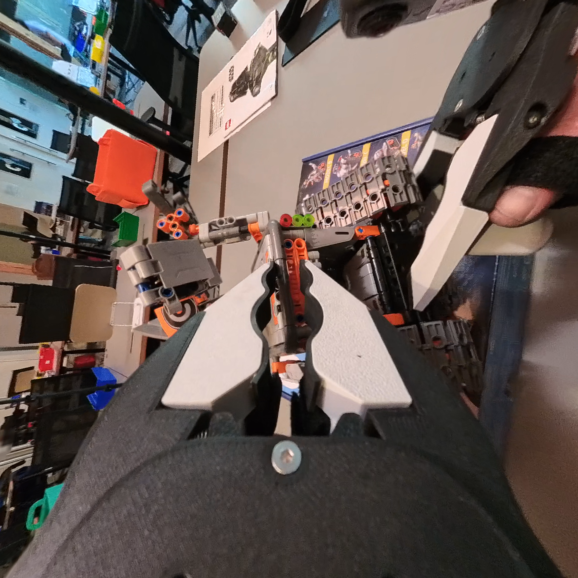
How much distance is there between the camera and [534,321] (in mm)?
214

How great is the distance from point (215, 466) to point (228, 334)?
0.042m

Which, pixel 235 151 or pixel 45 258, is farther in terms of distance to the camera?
pixel 45 258

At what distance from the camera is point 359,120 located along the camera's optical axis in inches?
13.75

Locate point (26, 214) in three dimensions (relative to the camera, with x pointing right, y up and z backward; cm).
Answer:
(-426.4, 121.4, -393.7)

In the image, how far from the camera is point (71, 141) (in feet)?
15.548

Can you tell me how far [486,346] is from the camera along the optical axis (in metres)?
0.190

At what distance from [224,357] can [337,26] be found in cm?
55.9

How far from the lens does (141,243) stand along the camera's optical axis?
5.698 ft

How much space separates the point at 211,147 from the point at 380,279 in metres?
0.645

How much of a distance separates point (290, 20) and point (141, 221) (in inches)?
68.67

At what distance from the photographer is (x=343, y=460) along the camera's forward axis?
0.049m

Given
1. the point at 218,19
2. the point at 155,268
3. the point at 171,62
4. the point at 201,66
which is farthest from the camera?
the point at 171,62

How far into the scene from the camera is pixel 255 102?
0.513 metres

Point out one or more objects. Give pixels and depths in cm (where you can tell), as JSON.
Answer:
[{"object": "white instruction booklet", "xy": [240, 84], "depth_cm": 55.9}, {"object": "small green bin", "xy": [126, 228], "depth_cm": 175.5}, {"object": "orange bin", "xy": [125, 169], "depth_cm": 158.0}, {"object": "brick-built robot model", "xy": [319, 244], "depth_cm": 16.1}, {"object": "orange beam", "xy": [295, 265]}, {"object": "bench", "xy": [328, 103], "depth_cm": 39.0}]

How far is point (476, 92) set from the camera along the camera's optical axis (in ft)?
0.408

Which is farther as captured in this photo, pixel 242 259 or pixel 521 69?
pixel 242 259

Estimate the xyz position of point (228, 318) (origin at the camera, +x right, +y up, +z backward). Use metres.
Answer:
(-0.023, -0.011, -0.091)
